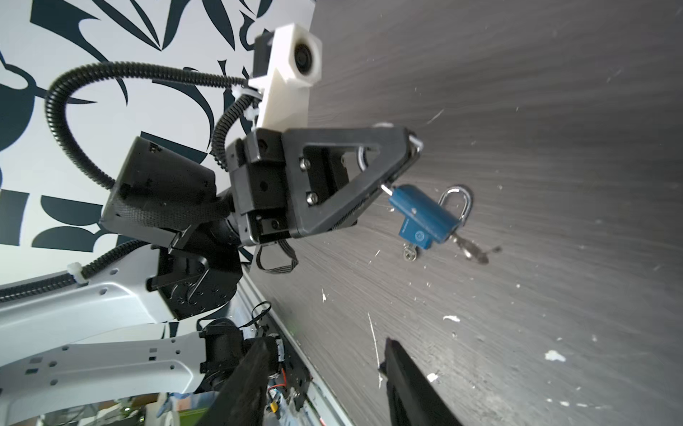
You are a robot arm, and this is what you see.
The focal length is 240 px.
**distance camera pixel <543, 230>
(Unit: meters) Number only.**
0.208

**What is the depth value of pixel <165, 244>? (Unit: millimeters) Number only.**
197

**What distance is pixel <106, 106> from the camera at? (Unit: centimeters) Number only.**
45.7

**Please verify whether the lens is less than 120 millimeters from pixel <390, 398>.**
Yep

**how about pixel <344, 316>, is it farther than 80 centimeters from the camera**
Nope

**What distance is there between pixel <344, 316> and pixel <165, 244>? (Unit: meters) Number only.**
0.248

